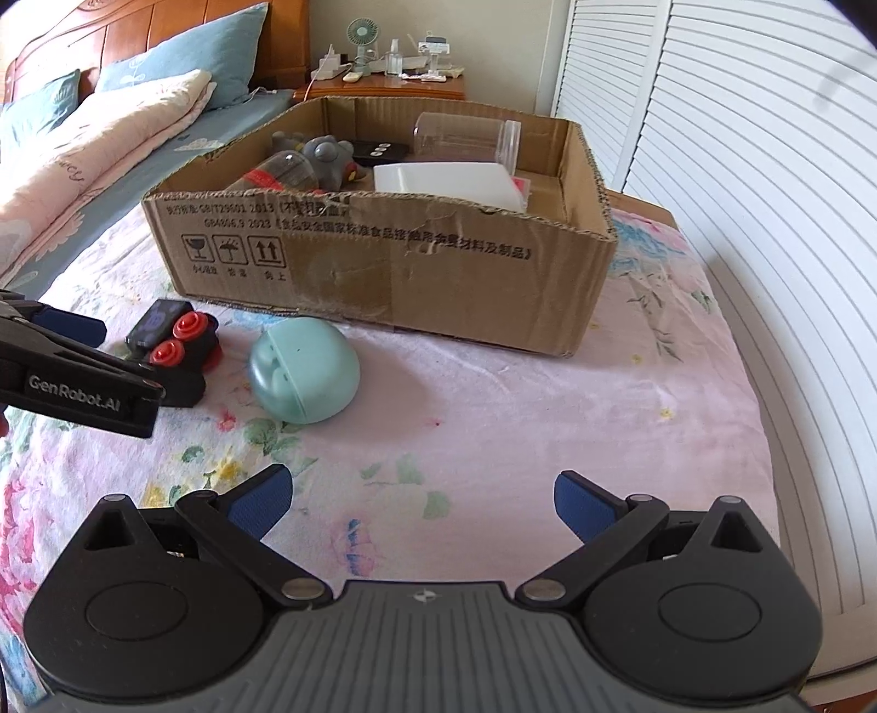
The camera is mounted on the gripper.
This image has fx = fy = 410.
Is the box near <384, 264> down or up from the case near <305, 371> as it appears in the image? Up.
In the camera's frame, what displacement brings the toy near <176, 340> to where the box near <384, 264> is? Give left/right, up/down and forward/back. 4.1 inches to the right; 1.3 inches up; 0.4 inches forward.
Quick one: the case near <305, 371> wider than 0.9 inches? Yep.
